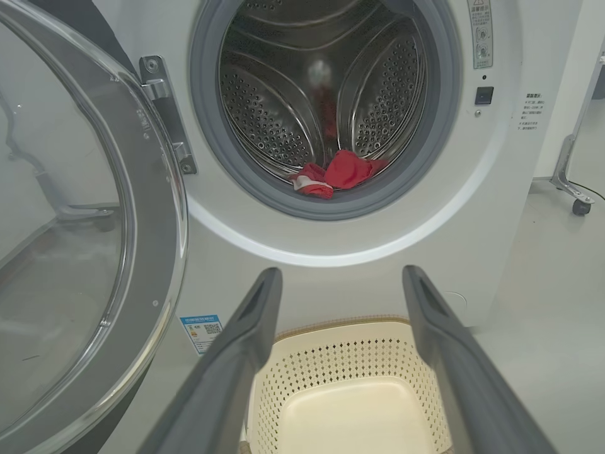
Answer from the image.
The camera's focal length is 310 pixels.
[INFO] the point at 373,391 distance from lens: 50.0 centimetres
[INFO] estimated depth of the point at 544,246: 78.3 centimetres
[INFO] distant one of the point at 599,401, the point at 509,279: The point at 509,279
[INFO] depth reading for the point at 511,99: 33.9 centimetres
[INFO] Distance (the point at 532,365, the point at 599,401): 10.3 centimetres
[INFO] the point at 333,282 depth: 48.7 centimetres
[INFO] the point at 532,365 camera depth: 50.6 centimetres
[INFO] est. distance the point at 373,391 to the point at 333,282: 19.7 centimetres
